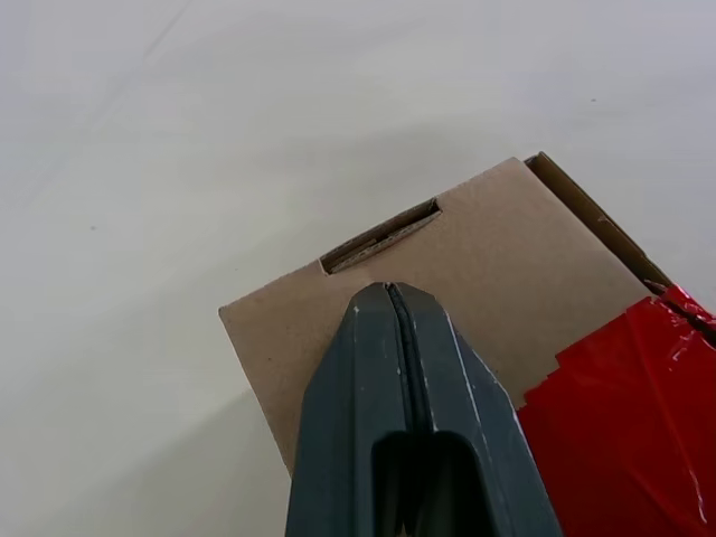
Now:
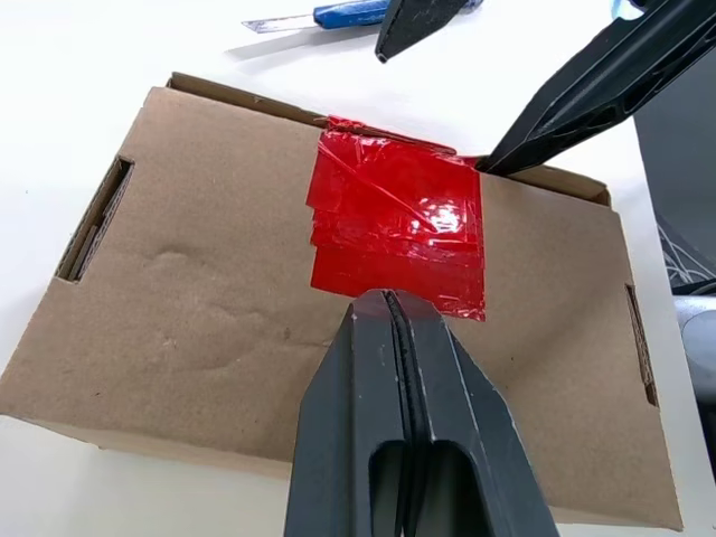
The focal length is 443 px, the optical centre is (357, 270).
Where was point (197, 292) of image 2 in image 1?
hidden
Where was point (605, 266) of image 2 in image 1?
out of view
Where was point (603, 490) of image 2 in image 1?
out of view
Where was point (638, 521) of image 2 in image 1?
out of view
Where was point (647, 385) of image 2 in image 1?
out of view
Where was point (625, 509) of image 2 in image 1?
out of view
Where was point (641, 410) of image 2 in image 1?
out of view
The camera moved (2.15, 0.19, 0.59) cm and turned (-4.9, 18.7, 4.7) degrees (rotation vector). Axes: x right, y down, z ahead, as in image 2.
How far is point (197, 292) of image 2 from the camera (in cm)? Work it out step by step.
In image 1: hidden, so can't triangulate
Depth ≈ 9.8 cm
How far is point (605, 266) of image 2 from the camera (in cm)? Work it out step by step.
In image 1: out of view, so can't triangulate
Depth ≈ 12.8 cm
